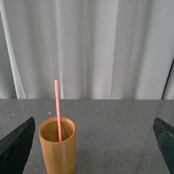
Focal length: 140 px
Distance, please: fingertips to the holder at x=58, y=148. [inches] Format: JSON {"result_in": 8.6}
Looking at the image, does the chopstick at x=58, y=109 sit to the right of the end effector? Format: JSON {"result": false}
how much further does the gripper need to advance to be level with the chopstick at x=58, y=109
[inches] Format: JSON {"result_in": 7.7}
